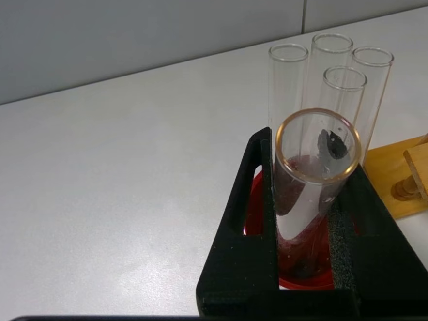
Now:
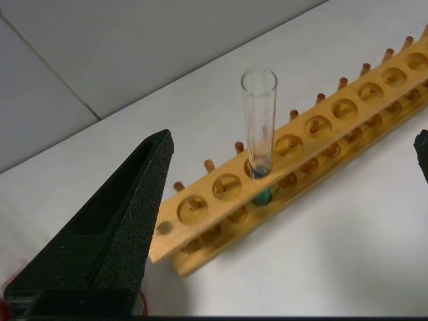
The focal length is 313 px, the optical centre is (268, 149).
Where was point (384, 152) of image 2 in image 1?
out of view
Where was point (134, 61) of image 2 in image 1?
out of view
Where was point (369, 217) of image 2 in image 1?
out of view
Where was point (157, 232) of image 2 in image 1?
out of view
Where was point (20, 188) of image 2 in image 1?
[217, 78]
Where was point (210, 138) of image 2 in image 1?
[425, 88]
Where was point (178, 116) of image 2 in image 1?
[390, 54]
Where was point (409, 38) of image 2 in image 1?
out of view
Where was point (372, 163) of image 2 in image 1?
out of view
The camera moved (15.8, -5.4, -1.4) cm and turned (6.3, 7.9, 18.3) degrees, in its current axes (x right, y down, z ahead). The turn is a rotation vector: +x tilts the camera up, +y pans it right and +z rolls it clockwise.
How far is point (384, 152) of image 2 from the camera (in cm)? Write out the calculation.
Match in image 1: out of view, so can't triangulate
Depth ≈ 33.6 cm
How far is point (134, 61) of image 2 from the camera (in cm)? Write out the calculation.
Match in image 1: out of view, so can't triangulate
Depth ≈ 34.6 cm
